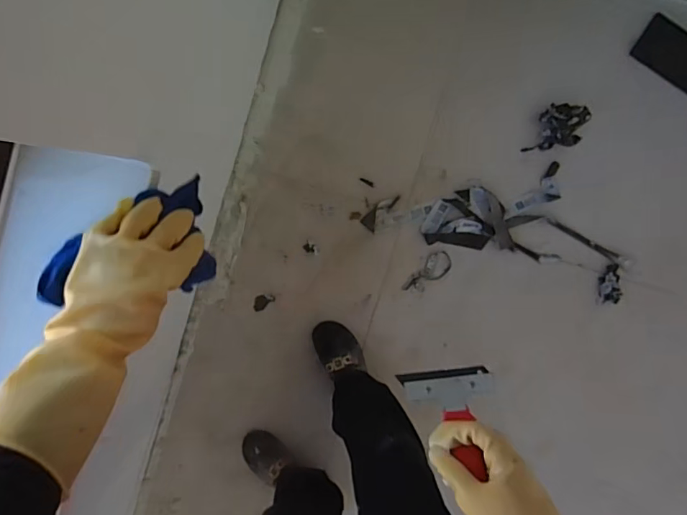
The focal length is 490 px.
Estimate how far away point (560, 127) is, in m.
0.98
